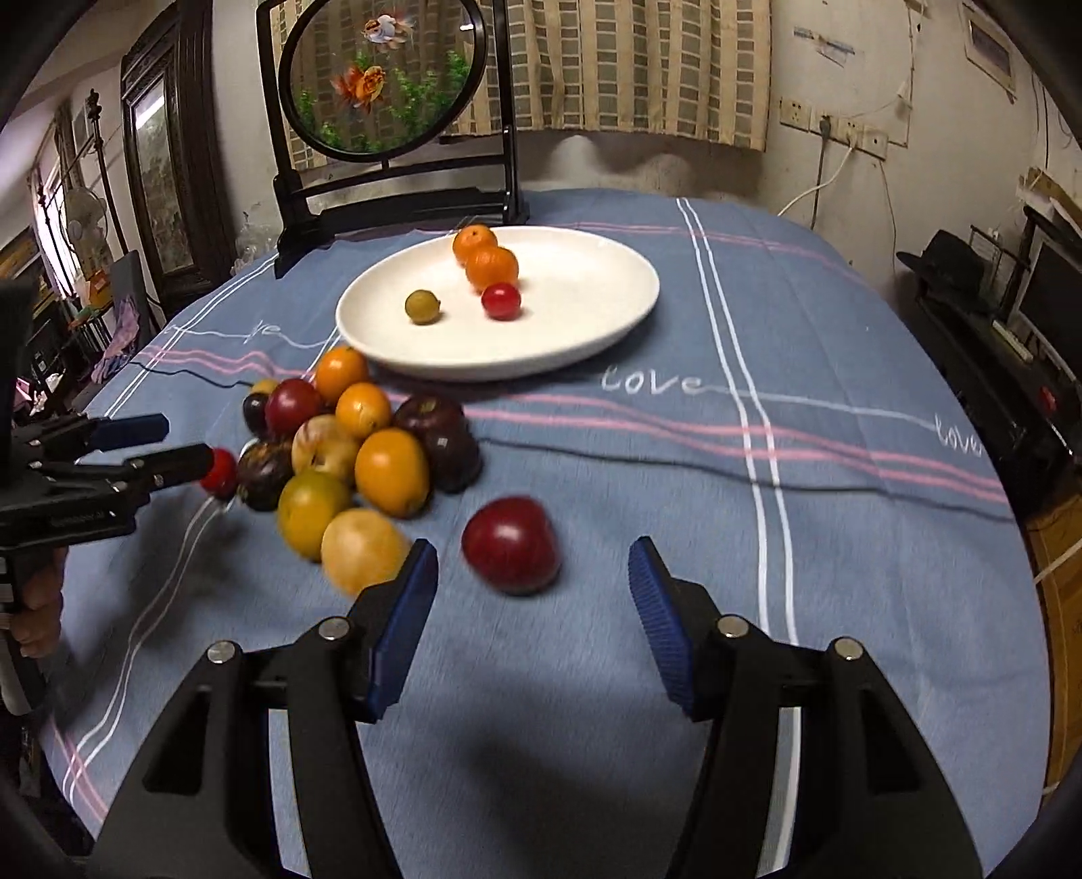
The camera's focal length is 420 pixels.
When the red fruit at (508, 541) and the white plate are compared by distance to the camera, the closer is the red fruit.
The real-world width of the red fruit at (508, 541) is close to 3.4 centimeters.
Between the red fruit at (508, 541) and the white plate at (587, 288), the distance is 25.4 centimeters.
